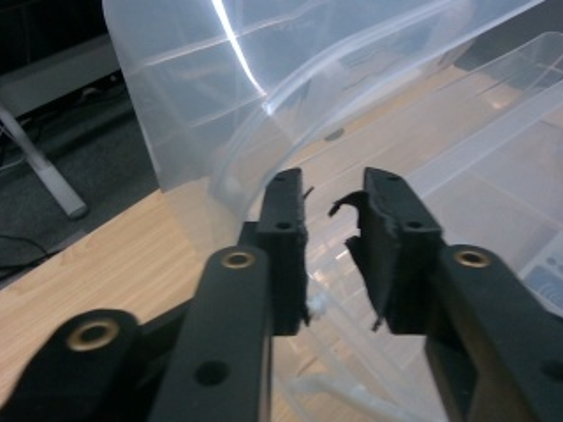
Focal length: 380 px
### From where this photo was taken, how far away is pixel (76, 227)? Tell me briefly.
Roughly 4.6 feet.

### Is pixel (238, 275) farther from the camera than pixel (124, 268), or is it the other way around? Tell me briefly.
Pixel (124, 268) is further.

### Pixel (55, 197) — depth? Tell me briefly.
It's 4.8 feet away.

